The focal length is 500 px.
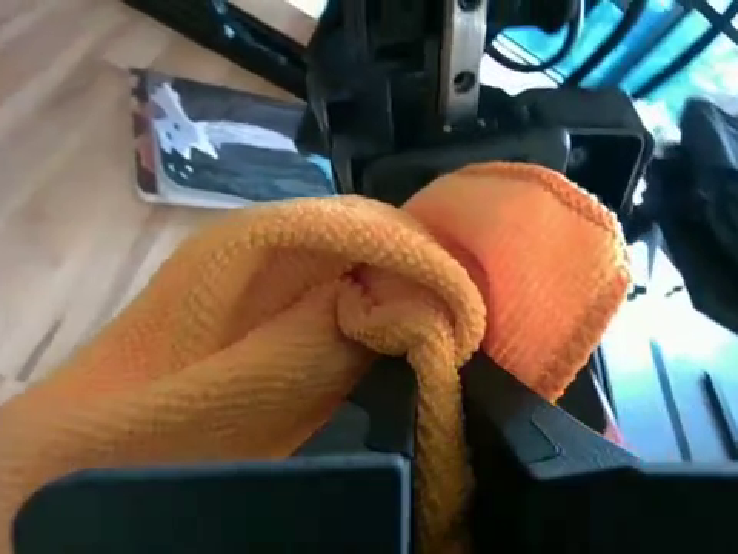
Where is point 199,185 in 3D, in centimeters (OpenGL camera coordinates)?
(-14.1, 7.6, -42.0)

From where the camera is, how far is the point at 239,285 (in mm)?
96

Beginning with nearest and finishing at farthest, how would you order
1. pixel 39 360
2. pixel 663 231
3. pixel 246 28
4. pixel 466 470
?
1. pixel 466 470
2. pixel 39 360
3. pixel 246 28
4. pixel 663 231

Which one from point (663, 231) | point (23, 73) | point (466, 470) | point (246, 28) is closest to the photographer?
point (466, 470)

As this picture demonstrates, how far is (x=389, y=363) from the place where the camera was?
88mm

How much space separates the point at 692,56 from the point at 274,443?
3.689m

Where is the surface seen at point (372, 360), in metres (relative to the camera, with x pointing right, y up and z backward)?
(0.001, -0.016, -0.092)

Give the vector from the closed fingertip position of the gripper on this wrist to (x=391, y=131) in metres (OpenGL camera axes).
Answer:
(-0.009, 0.065, -0.050)

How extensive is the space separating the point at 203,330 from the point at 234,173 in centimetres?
37.3

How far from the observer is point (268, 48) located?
0.556 m

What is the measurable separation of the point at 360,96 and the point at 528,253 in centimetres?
10.1

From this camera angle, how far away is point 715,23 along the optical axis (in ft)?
9.036

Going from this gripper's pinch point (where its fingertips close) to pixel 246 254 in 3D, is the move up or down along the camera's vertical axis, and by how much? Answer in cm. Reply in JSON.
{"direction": "up", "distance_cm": 2.3}

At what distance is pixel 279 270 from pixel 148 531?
0.063 meters

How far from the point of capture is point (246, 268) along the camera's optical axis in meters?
0.095

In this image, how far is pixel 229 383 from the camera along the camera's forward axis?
90 millimetres

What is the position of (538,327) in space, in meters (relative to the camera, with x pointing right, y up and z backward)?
(0.034, -0.010, -0.097)

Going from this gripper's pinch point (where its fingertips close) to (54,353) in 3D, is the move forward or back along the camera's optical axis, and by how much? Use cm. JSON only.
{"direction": "forward", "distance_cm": 19.9}

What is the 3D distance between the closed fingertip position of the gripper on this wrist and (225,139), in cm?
41.1

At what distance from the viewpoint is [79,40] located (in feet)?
1.492

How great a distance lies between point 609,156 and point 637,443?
201.6 centimetres

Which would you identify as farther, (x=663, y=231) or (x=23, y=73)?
(x=663, y=231)

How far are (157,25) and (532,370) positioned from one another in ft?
1.836

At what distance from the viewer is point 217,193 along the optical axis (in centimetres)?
42.4

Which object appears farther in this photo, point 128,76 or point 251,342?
point 128,76

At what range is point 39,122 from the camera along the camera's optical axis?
0.390 metres

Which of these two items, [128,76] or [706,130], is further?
[706,130]
